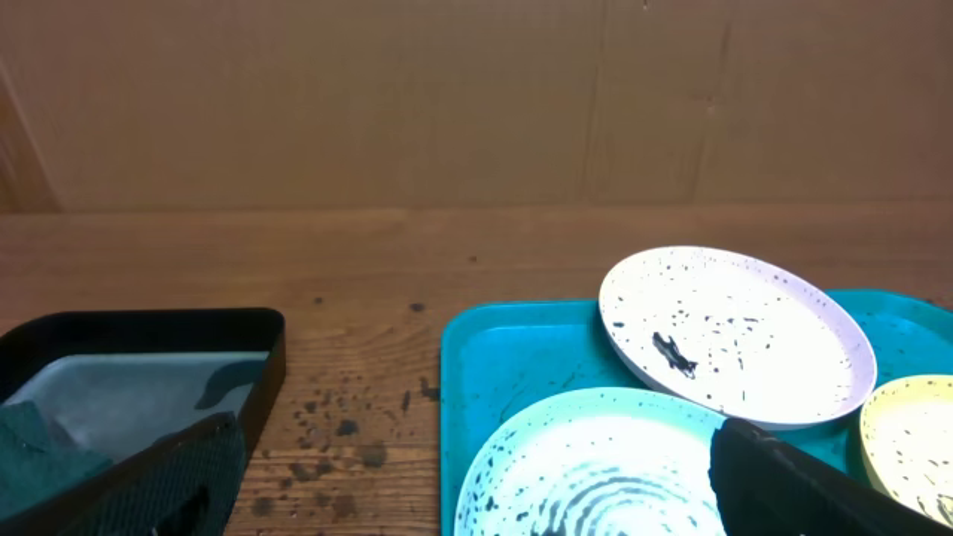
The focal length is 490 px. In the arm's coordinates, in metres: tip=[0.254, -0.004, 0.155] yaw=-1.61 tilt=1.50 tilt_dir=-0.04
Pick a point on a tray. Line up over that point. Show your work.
Tray: pixel (527, 349)
Where the gripper would land: below the image
Error right in the image ≈ 0.040 m
Error up in the image ≈ 0.224 m
Image right, in the arm's axes = (cos(yaw), sin(yaw)) = (cos(-1.61), sin(-1.61)) = (-0.039, -0.999)
Image up, in the arm's axes = (-sin(yaw), cos(yaw)) = (0.999, -0.039)
Move = error right × image right + error up × image up = 0.040 × (-0.039, -0.999) + 0.224 × (0.999, -0.039) = (0.222, -0.049) m
New position = tip + move = (0.254, -0.004) + (0.222, -0.049) = (0.476, -0.053) m
Length of the move = √(0.222² + (-0.049)²) = 0.227 m
Lined up already (within 0.02 m)? 0.227 ≥ 0.02, so no
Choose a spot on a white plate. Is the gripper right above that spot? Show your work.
White plate: pixel (779, 349)
Where the gripper would land: below the image
Error right in the image ≈ 0.224 m
Error up in the image ≈ 0.212 m
Image right, in the arm's axes = (cos(yaw), sin(yaw)) = (cos(-1.61), sin(-1.61)) = (-0.039, -0.999)
Image up, in the arm's axes = (-sin(yaw), cos(yaw)) = (0.999, -0.039)
Move = error right × image right + error up × image up = 0.224 × (-0.039, -0.999) + 0.212 × (0.999, -0.039) = (0.203, -0.232) m
New position = tip + move = (0.254, -0.004) + (0.203, -0.232) = (0.457, -0.236) m
Length of the move = √(0.203² + (-0.232)²) = 0.308 m
Lined up (within 0.02 m)? 0.308 ≥ 0.02, so no
